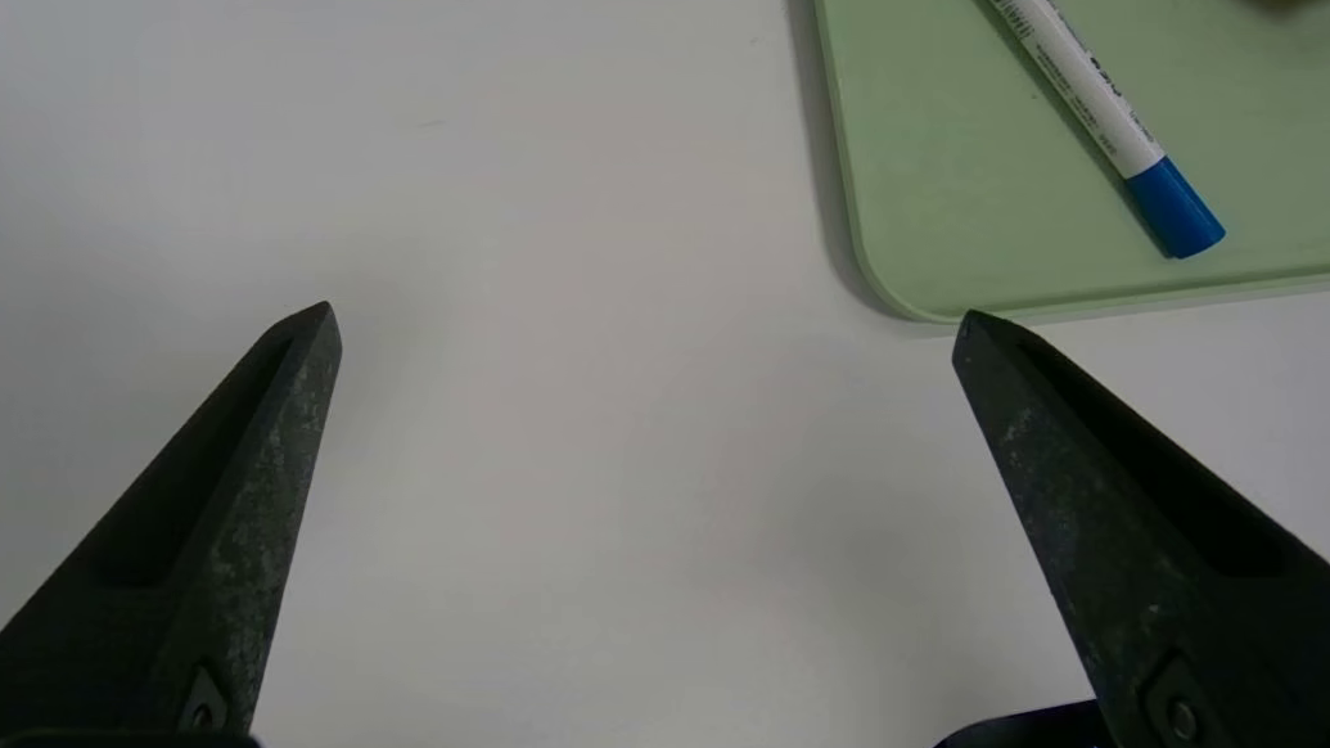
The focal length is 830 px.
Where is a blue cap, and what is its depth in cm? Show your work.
Pixel: (1184, 225)
Edges: (1144, 171), (1202, 250)
Size in the image = sqrt((1202 - 1144)^2 + (250 - 171)^2) = 98 px
Real size: about 3.7 cm
Depth = focal length * real size / size in the image = 830 * 3.7 / 98 = 31.3 cm
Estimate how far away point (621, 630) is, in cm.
28.1
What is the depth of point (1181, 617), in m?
0.076
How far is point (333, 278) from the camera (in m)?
0.283
